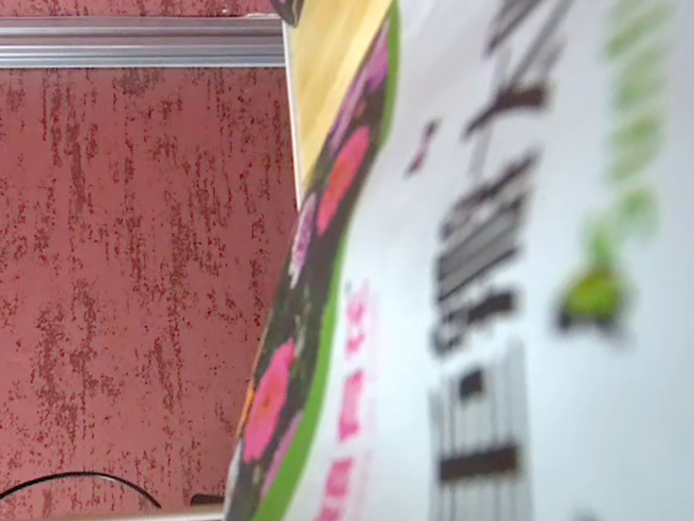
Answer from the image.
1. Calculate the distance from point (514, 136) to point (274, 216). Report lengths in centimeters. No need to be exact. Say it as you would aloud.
Fifty-nine centimetres
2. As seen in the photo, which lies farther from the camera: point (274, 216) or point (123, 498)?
Point (274, 216)
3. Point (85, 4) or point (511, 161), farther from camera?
Point (85, 4)
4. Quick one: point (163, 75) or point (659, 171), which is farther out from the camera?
Point (163, 75)
